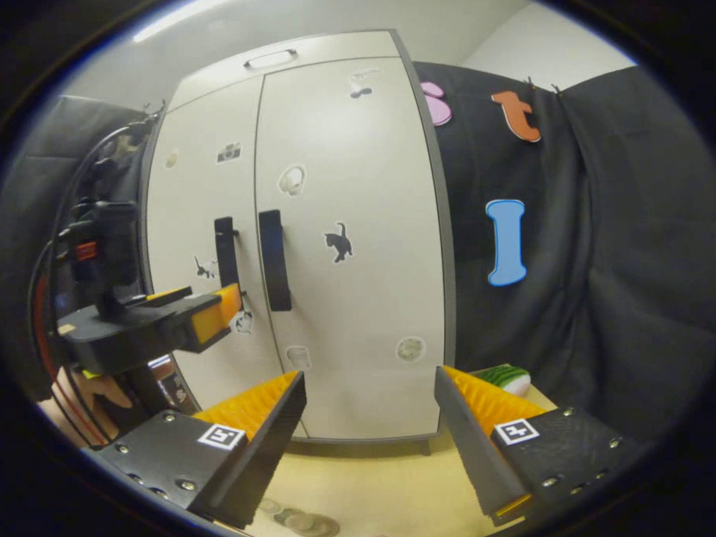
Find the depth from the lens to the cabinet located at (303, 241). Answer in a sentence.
From where the picture was taken, the cabinet located at (303, 241) is about 13.2 in away.

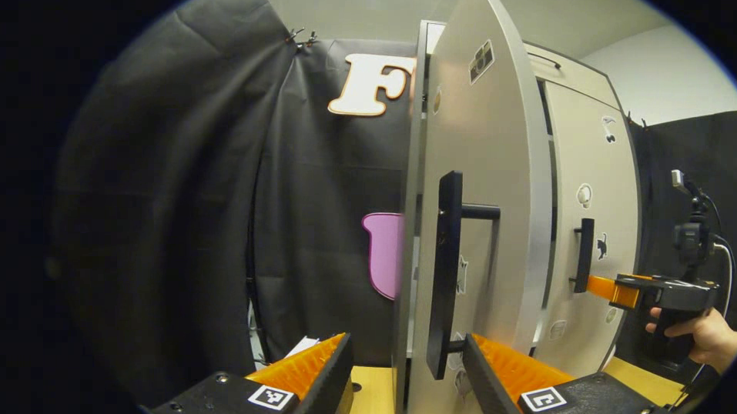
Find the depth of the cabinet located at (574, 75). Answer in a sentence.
From where the picture was taken, the cabinet located at (574, 75) is about 13.1 in away.

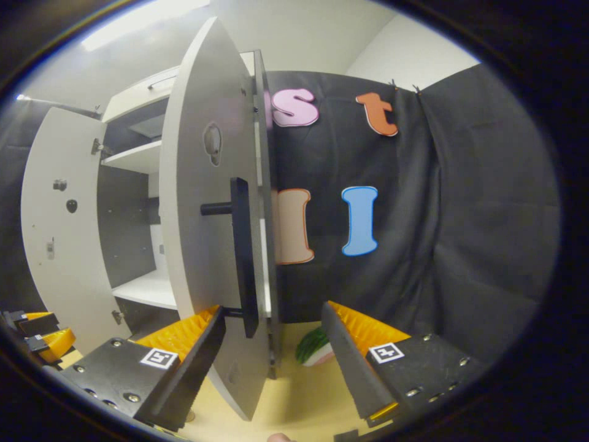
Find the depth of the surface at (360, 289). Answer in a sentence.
From where the picture was taken, the surface at (360, 289) is about 27.1 in away.

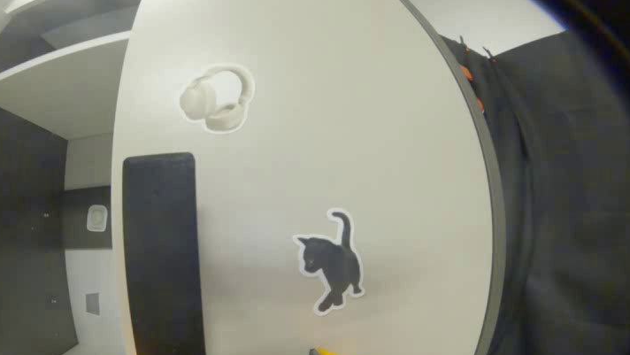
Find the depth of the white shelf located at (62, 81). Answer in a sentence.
From where the picture was taken, the white shelf located at (62, 81) is about 8.7 in away.

